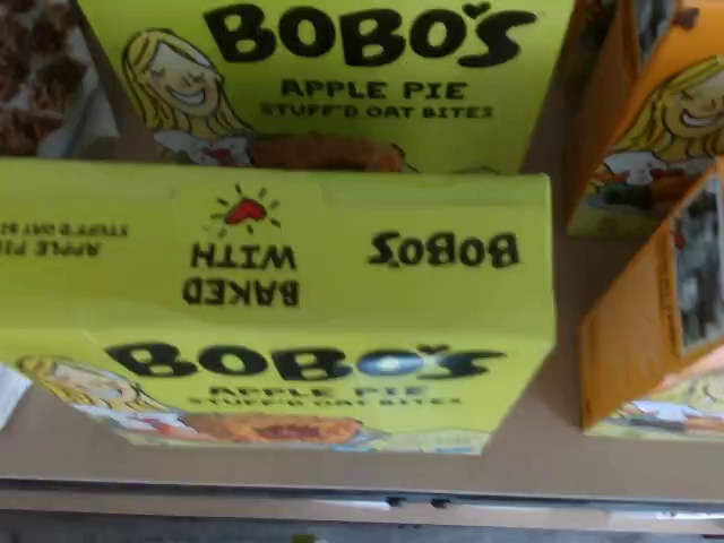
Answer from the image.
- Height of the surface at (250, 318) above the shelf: 151 millimetres
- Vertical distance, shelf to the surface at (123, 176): 152 millimetres
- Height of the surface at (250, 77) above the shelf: 110 millimetres
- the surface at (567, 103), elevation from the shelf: 0 millimetres
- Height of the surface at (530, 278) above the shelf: 151 millimetres
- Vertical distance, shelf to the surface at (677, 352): 111 millimetres
